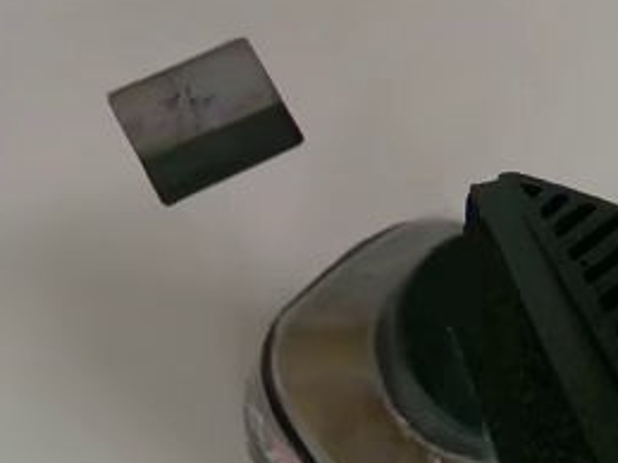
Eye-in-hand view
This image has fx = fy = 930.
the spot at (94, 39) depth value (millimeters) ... 357
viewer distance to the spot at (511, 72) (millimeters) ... 382
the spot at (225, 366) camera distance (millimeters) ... 328
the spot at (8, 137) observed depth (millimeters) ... 339
